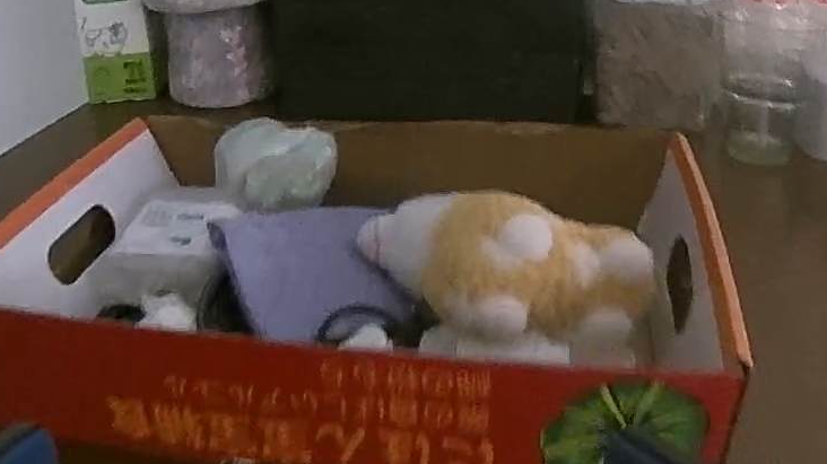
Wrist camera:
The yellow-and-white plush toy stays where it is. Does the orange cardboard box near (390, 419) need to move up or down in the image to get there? up
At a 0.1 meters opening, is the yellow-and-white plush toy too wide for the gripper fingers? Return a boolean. false
